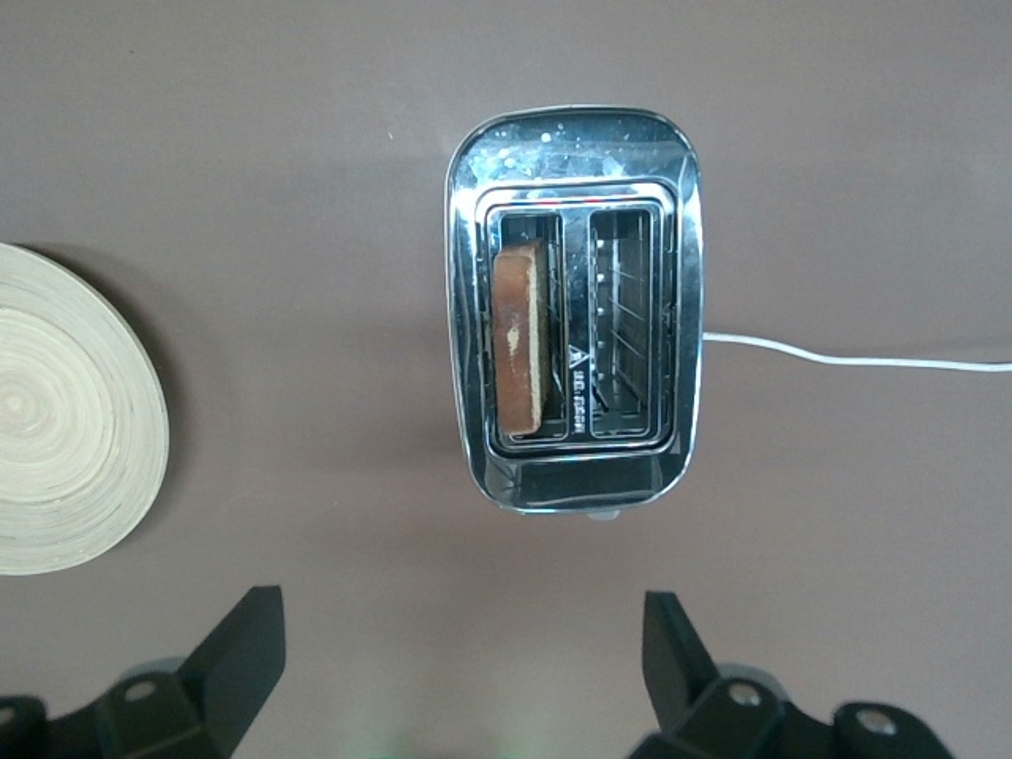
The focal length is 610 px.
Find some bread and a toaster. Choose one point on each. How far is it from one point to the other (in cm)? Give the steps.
Bread: at (527, 340), depth ≈ 31.7 cm
Toaster: at (571, 309), depth ≈ 36.7 cm
Offset across the image ≈ 3.6 cm
Depth offset = 36.7 - 31.7 = 5.0 cm
Distance = √(offset across the image² + depth offset²) = √(3.6² + 5.0²) = 6.2 cm
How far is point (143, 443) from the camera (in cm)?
53.8
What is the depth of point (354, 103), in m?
0.506
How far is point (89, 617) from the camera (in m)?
0.619
